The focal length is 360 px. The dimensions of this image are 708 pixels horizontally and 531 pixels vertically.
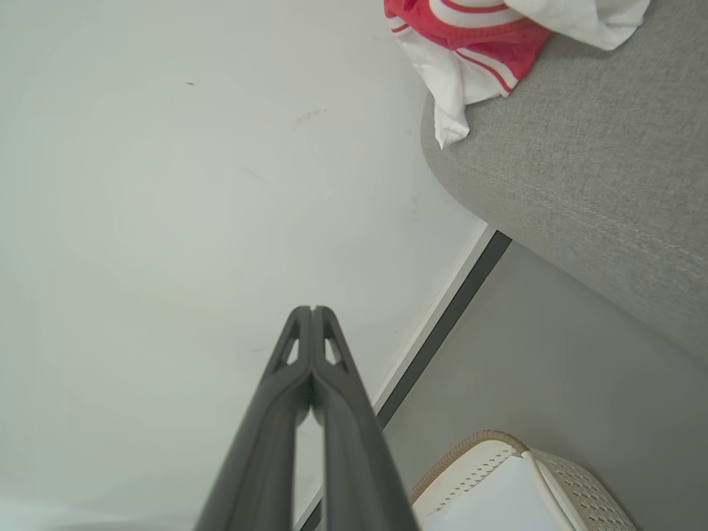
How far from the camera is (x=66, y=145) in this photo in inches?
18.46

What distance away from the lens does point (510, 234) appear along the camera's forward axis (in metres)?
0.334

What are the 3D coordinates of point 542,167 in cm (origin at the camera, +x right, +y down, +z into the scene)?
(11.8, -6.2, 24.3)

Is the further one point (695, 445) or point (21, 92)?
point (21, 92)

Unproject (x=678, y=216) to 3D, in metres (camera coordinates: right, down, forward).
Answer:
(0.142, -0.021, 0.168)

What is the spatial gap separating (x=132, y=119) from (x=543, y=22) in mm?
499

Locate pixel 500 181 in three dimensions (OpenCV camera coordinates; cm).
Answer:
(11.1, -6.4, 29.3)

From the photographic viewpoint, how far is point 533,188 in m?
0.254

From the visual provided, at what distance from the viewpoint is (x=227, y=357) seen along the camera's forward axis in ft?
2.198

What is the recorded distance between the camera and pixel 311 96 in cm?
52.4

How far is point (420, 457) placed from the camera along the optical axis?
2.378ft

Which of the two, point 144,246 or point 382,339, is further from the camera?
point 382,339

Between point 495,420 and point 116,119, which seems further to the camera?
point 495,420

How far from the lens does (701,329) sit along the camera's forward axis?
178mm

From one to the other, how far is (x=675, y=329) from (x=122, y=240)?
2.113ft

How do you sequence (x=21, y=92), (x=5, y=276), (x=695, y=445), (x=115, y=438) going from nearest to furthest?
(x=695, y=445) < (x=21, y=92) < (x=5, y=276) < (x=115, y=438)

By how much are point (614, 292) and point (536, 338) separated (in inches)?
15.76

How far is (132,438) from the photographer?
700 mm

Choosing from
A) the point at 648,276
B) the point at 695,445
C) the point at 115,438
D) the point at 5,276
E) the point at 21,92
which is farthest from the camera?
the point at 115,438

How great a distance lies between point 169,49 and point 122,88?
8.3 cm

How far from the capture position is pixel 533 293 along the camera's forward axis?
0.631 metres

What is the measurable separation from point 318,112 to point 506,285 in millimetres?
446

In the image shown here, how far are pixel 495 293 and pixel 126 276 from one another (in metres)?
0.662
